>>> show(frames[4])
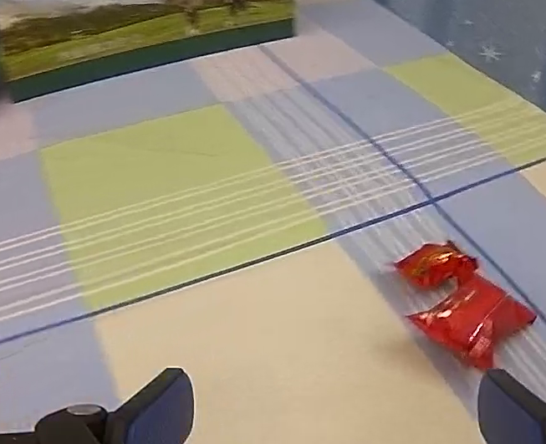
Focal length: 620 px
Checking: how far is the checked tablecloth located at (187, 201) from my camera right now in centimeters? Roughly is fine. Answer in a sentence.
Seen from the camera, the checked tablecloth located at (187, 201) lies at a depth of 39 cm.

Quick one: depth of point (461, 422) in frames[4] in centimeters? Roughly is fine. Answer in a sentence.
Point (461, 422) in frames[4] sits 27 cm from the camera.

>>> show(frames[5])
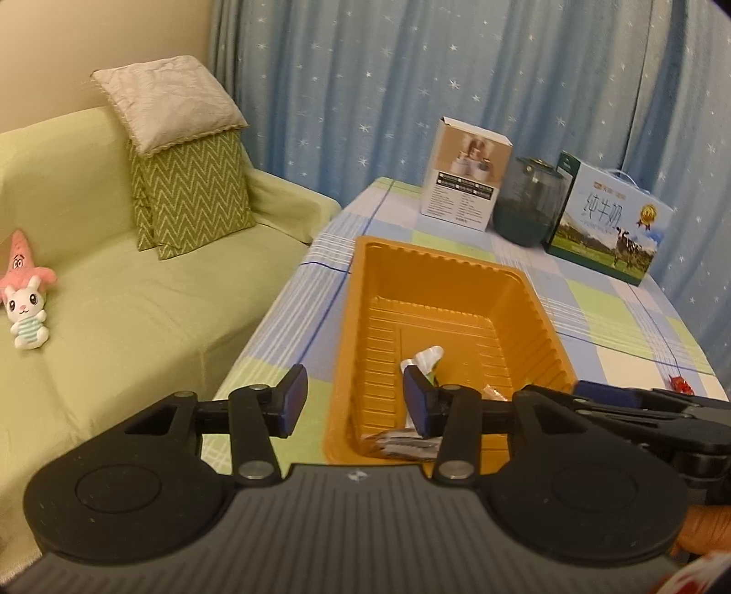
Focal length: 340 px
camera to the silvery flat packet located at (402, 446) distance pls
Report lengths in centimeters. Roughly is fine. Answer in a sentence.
The scene depth at the silvery flat packet located at (402, 446) is 18 cm.

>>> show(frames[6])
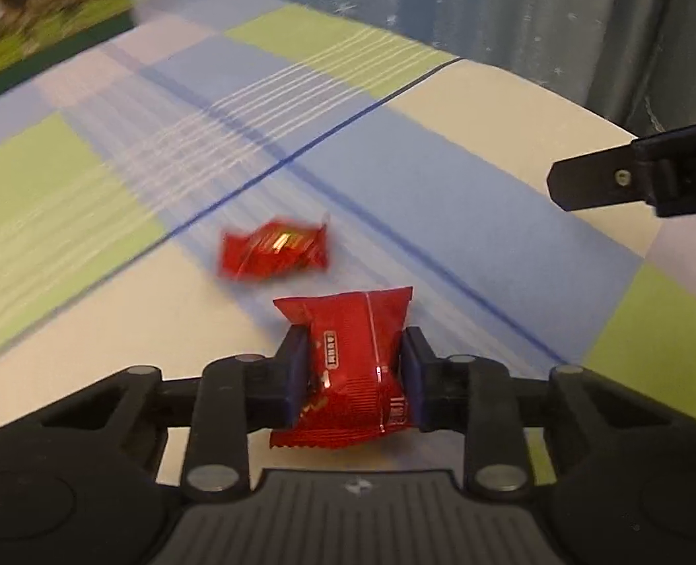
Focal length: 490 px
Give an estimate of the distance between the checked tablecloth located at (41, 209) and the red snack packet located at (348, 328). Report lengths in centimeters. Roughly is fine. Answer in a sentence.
From the checked tablecloth located at (41, 209) to the red snack packet located at (348, 328) it is 19 cm.

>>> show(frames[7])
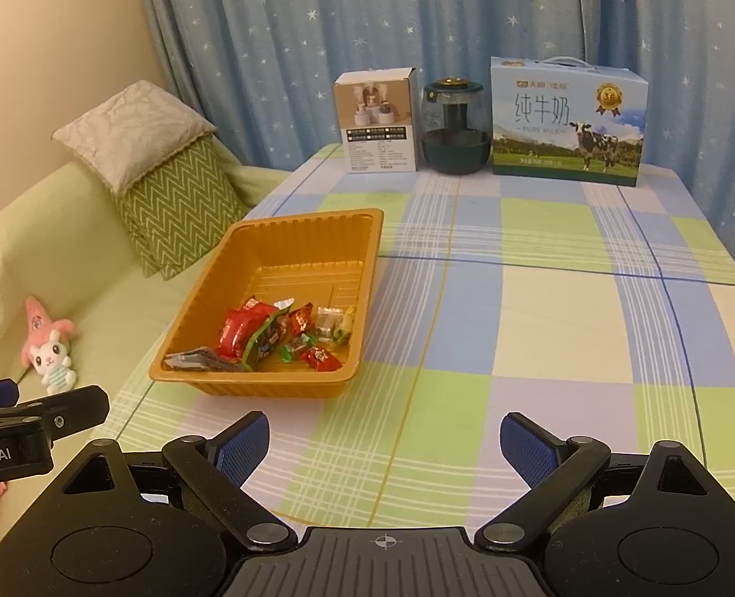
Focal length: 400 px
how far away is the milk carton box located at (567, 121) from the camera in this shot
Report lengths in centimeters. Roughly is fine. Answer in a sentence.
The milk carton box located at (567, 121) appears at a camera distance of 57 cm.

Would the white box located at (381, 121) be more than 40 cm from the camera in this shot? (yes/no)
yes

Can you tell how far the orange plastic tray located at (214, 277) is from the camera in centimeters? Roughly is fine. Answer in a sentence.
Seen from the camera, the orange plastic tray located at (214, 277) lies at a depth of 46 cm.

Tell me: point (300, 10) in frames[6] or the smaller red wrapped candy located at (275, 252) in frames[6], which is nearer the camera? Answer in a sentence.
Between point (300, 10) in frames[6] and the smaller red wrapped candy located at (275, 252) in frames[6], the one closer to the camera is the smaller red wrapped candy located at (275, 252) in frames[6].

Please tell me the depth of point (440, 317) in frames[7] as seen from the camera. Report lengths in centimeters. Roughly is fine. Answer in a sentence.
Measured from the camera, point (440, 317) in frames[7] is 43 cm away.

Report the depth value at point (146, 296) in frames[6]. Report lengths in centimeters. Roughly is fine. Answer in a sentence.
The camera is separated from point (146, 296) in frames[6] by 20 cm.

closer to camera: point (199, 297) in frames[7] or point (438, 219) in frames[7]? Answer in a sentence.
Of point (199, 297) in frames[7] and point (438, 219) in frames[7], the shallower in depth is point (199, 297) in frames[7].

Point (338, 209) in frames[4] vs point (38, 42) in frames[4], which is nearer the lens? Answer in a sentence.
In the comparison between point (338, 209) in frames[4] and point (38, 42) in frames[4], the closer to the camera is point (338, 209) in frames[4].

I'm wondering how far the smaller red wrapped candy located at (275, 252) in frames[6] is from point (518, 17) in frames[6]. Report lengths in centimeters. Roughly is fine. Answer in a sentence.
distance from point (518, 17) in frames[6] to the smaller red wrapped candy located at (275, 252) in frames[6] is roughly 89 cm

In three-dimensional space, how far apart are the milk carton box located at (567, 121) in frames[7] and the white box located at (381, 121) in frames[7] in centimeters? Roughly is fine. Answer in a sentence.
In the real scene, the milk carton box located at (567, 121) in frames[7] and the white box located at (381, 121) in frames[7] are separated by 32 cm, point to point.

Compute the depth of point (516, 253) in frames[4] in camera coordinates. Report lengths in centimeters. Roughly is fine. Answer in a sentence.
Measured from the camera, point (516, 253) in frames[4] is 35 cm away.

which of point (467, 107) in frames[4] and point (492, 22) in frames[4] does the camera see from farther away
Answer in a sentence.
Of the pair point (467, 107) in frames[4] and point (492, 22) in frames[4], the one farther out is point (492, 22) in frames[4].

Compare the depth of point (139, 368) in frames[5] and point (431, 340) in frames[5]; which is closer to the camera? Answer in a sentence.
Out of point (139, 368) in frames[5] and point (431, 340) in frames[5], closest to the camera is point (431, 340) in frames[5].

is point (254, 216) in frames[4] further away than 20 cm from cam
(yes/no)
yes

